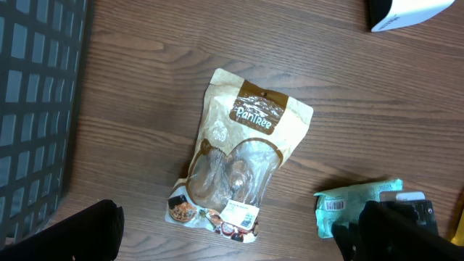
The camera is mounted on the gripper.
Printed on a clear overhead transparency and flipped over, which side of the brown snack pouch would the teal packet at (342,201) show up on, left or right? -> Left.
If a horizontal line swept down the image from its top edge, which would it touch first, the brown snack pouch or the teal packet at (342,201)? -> The brown snack pouch.
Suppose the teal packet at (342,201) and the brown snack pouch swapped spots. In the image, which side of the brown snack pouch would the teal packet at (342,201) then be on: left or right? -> Left.
